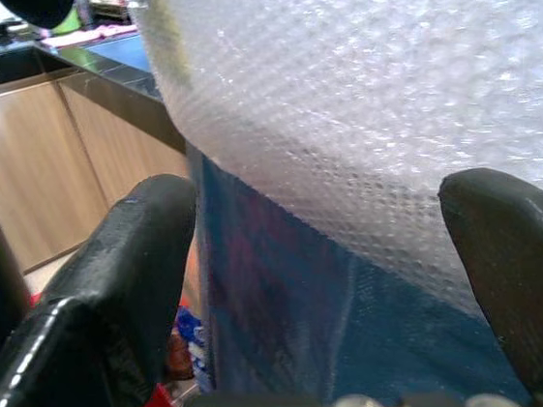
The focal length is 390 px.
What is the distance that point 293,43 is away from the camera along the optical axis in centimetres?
16.6

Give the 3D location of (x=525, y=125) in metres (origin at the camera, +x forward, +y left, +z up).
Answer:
(0.111, -0.073, 0.023)

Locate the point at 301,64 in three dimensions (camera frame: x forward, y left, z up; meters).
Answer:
(0.169, -0.013, 0.060)

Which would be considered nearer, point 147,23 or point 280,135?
point 280,135

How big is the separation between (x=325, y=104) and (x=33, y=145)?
1.22 meters

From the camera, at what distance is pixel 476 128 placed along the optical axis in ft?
0.40

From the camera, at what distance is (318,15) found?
5.87 inches

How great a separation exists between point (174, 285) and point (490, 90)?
0.10 meters

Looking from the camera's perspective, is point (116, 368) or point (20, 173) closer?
point (116, 368)

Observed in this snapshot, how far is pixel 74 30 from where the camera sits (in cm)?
107.9

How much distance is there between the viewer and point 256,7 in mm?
171

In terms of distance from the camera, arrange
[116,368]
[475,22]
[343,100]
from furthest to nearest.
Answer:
[343,100], [475,22], [116,368]

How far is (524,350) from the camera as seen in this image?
0.228ft

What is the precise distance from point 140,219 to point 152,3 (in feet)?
0.78

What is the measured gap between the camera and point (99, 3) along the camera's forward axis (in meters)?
1.08

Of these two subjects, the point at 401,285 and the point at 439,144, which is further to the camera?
the point at 401,285

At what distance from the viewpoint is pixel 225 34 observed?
0.20 m

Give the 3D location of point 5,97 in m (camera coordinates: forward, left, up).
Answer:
(1.030, 0.701, 0.280)

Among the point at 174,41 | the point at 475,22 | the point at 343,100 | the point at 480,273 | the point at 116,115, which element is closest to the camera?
the point at 480,273

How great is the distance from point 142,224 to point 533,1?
0.354 ft

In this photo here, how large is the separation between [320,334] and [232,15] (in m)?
0.21

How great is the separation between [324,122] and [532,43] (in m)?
0.09

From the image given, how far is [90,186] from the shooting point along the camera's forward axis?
50.38 inches
